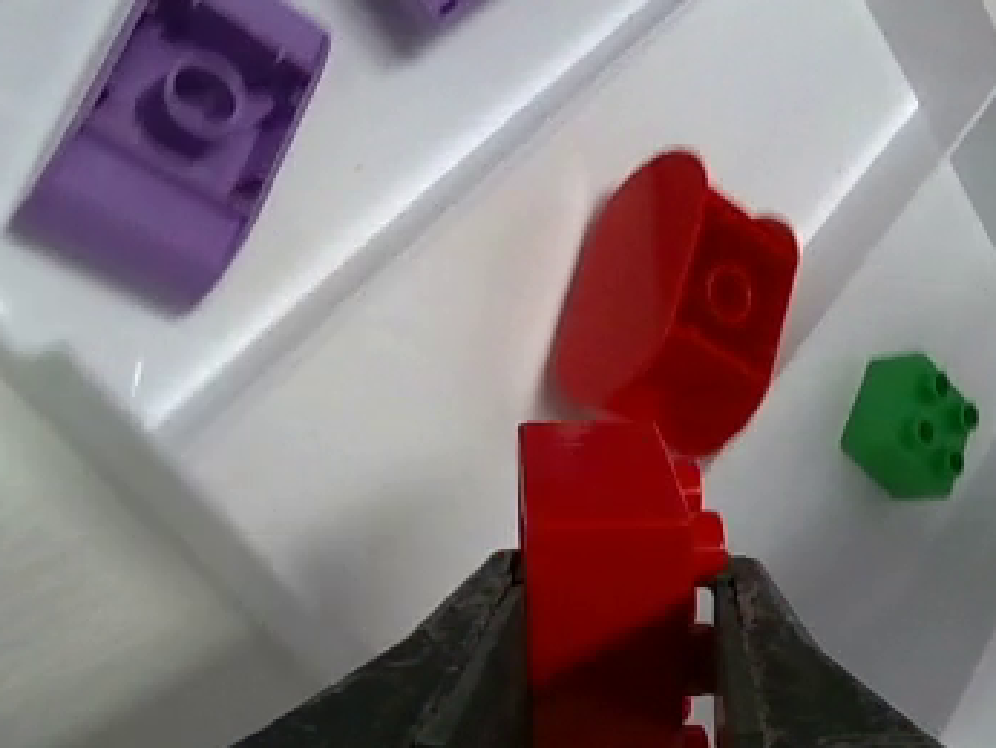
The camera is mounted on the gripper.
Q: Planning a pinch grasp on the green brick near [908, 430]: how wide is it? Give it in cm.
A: 3.6
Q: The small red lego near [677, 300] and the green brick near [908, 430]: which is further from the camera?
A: green brick
